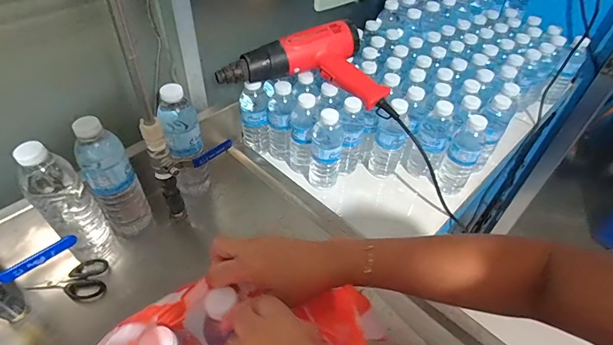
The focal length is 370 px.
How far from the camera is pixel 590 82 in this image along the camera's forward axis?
1002 millimetres

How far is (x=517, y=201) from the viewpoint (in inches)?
56.94

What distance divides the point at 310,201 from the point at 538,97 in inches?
26.54

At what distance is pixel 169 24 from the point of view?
581mm

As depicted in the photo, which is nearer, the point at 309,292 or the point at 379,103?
the point at 309,292

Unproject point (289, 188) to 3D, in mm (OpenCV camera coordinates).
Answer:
(-31, 29, 685)

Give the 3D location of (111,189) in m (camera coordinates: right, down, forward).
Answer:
(-0.270, 0.024, 0.515)

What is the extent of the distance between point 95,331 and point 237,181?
0.326m

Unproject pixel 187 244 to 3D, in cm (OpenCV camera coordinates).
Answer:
(-21.4, 12.9, 66.8)

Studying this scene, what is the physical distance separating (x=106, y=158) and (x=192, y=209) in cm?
20.9

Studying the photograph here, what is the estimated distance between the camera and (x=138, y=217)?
58.6cm

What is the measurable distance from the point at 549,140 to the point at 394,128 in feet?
2.701

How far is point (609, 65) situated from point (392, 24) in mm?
571

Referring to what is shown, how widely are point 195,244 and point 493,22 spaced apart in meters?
0.878

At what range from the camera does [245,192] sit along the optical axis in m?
0.679

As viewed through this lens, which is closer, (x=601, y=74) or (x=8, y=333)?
(x=8, y=333)

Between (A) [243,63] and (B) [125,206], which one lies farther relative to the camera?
(A) [243,63]

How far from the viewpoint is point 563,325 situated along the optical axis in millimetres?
344

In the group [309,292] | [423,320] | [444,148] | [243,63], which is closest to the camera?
[309,292]

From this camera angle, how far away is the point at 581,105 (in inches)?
42.47

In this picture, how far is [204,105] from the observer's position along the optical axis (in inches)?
26.81

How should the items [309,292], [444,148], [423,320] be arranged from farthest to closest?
[444,148], [423,320], [309,292]

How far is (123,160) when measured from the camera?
0.521 metres
